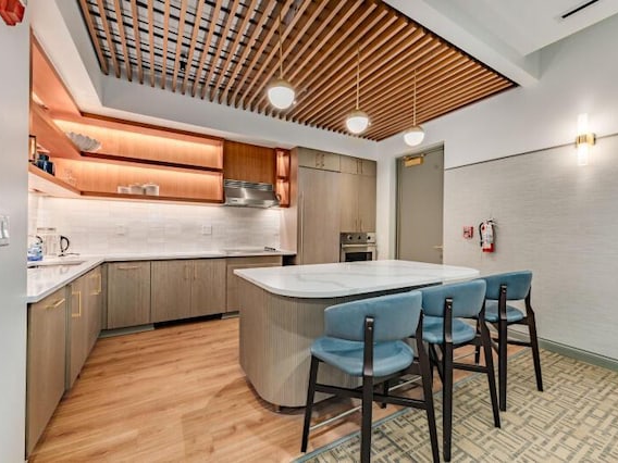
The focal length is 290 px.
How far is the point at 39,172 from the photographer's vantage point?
205 cm

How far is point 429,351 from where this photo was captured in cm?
206

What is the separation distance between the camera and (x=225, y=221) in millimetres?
4490

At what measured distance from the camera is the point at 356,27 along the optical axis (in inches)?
95.2

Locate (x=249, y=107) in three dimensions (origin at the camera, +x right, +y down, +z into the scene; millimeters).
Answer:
(-827, -1748, 4021)

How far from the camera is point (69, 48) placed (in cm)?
220

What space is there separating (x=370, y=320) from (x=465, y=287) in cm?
70

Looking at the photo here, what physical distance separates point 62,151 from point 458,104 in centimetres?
474

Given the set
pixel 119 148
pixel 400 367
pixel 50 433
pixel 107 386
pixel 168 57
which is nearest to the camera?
pixel 400 367

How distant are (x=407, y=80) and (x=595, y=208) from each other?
226cm

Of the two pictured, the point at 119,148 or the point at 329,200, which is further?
the point at 329,200

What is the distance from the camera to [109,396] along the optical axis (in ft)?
7.10

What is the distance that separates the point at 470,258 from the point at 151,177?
175 inches

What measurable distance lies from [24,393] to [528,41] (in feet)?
14.3

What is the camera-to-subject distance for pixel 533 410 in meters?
1.94

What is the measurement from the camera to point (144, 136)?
3.88 metres

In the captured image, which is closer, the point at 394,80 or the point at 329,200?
the point at 394,80

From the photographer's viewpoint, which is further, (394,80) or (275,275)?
(394,80)

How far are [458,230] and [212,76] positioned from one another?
12.0 ft

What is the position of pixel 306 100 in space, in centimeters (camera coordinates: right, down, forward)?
(-3, -173, 377)

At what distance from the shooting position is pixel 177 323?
3798 millimetres

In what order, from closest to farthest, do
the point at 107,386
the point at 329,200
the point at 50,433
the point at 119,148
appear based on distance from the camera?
1. the point at 50,433
2. the point at 107,386
3. the point at 119,148
4. the point at 329,200

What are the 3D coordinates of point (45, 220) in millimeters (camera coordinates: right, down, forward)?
(-3034, -131, 3358)
